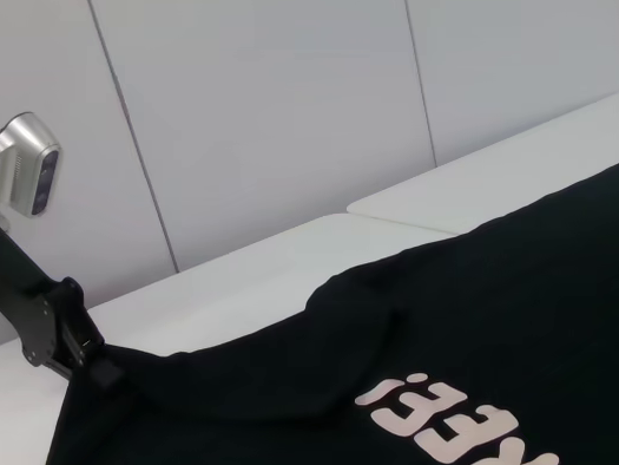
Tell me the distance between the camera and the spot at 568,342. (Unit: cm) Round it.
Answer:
46
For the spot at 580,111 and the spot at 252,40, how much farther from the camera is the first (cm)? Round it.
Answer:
22
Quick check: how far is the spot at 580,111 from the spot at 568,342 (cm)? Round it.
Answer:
72
